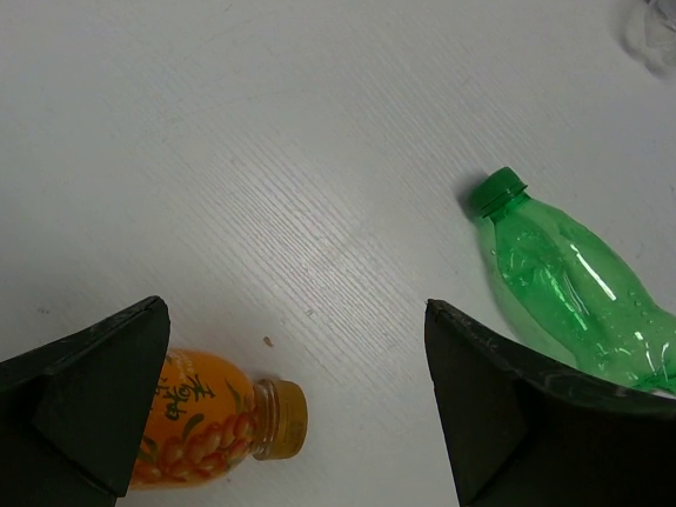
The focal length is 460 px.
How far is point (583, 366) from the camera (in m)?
0.273
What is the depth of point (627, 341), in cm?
25.6
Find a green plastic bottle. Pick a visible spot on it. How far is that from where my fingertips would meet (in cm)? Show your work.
Where the fingertips would meet: pixel (294, 309), depth ≈ 14.9 cm
Green plastic bottle: pixel (571, 282), depth ≈ 26.8 cm
Ahead = object depth − fingertip depth = 26.8 − 14.9 = 11.9 cm
Right of the fingertips ≈ 15.8 cm
Down from the fingertips ≈ -0.2 cm
Straight-line distance = √(ahead² + right² + down²) = √(11.9² + 15.8² + (-0.2)²) = 19.8 cm
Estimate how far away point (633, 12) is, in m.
0.339
